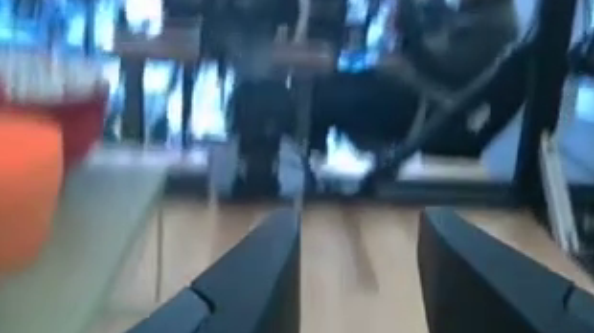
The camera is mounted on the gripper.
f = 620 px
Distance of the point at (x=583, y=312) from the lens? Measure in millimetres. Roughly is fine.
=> 68 mm
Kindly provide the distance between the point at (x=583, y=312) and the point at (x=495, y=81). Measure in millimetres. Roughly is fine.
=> 750 mm
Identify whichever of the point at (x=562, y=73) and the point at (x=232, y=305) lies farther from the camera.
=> the point at (x=562, y=73)
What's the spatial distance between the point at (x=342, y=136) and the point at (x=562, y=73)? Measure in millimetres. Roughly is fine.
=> 1714 mm
